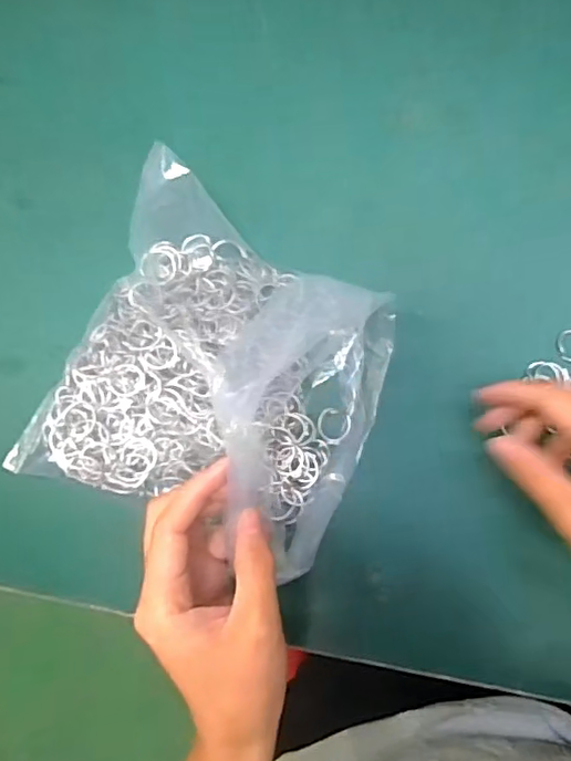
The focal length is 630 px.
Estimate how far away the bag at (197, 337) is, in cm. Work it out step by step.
Edge pixels: (167, 147), (13, 474)
Actual size ≈ 21.1 cm
Size in pixels = √((167 - 13)² + (474 - 147)²) = 361 px
Distance = focal length · actual size / size in pixels = 630 · 21.1 / 361 = 36.8 cm
